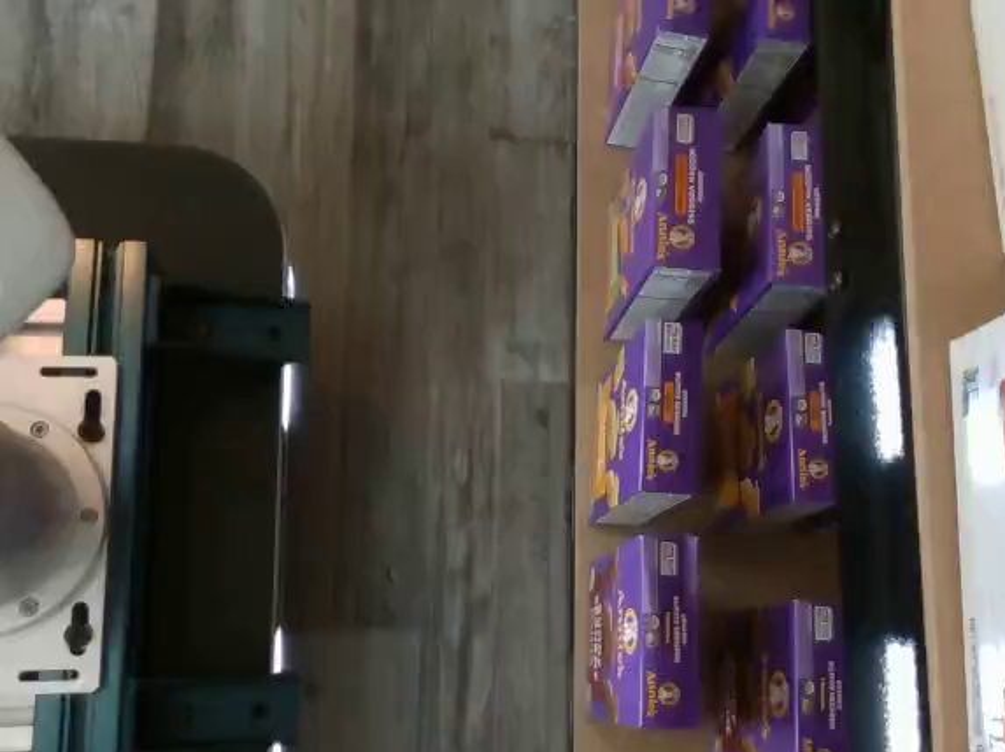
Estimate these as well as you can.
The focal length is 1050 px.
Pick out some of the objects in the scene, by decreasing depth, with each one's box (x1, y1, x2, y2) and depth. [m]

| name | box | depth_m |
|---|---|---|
| purple snack box | [607, 0, 712, 147] | 0.909 |
| purple snack box | [714, 0, 812, 149] | 0.904 |
| purple snack box | [707, 117, 826, 359] | 0.866 |
| purple snack box | [605, 109, 723, 340] | 0.850 |
| purple snack box | [740, 330, 835, 519] | 0.830 |
| purple snack box | [591, 321, 705, 526] | 0.805 |
| purple snack box | [586, 535, 702, 729] | 0.772 |

